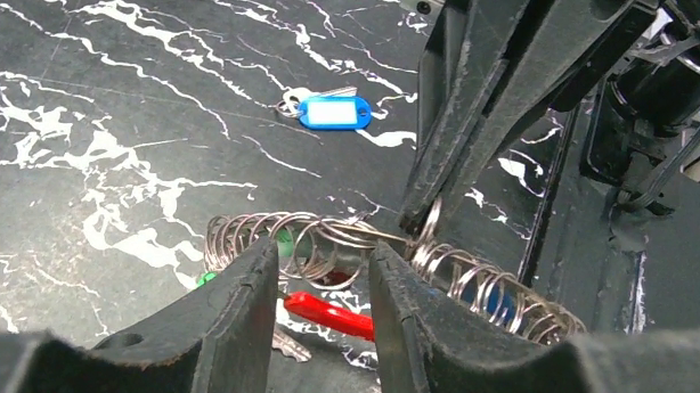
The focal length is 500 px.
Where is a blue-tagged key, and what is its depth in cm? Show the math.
Pixel: (326, 112)
Edges: (298, 112), (369, 112)
Size in the image = 369 - 298 = 71 px
True size: about 4.8 cm
Depth = focal length * true size / size in the image = 500 * 4.8 / 71 = 33.8 cm
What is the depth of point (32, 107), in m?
0.278
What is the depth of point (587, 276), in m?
0.300
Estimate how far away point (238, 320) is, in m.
0.085
